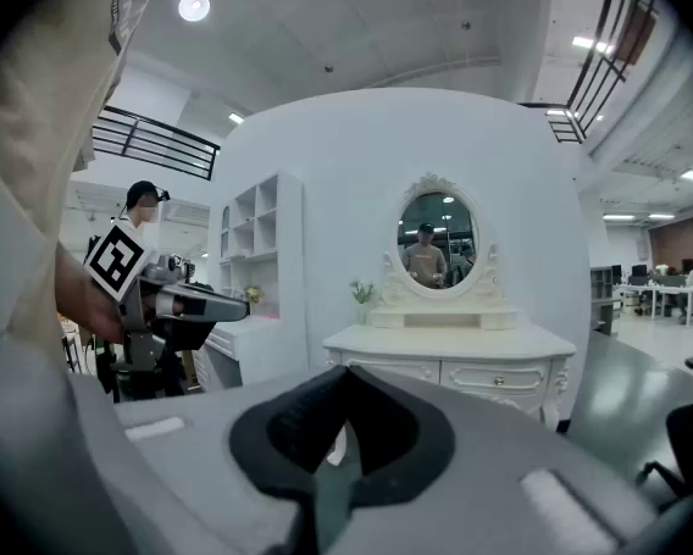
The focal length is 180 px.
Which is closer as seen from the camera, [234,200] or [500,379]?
[500,379]

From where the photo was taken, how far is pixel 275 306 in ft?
5.184

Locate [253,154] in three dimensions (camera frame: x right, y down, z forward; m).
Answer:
(-1.229, -1.613, 2.001)

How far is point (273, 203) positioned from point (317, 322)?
3.680 feet

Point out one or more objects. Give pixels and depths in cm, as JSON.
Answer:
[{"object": "curved white wall", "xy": [325, 172], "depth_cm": 140.0}]

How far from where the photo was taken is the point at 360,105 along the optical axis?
4.088ft

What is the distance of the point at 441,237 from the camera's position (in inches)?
39.18

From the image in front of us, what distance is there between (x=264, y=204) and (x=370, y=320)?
4.281ft

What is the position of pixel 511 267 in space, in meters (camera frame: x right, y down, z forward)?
(0.870, -0.048, 0.777)

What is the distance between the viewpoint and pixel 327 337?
1376mm

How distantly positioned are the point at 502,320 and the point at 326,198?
1396 millimetres

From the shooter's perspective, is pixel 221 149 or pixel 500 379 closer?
pixel 500 379

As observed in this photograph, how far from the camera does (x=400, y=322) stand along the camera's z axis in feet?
3.083

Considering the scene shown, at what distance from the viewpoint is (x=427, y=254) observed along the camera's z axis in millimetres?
1028

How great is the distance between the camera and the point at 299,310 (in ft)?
4.673

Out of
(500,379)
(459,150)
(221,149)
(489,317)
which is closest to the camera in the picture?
(500,379)

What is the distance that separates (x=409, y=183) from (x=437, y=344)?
0.957 metres

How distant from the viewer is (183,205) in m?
2.542
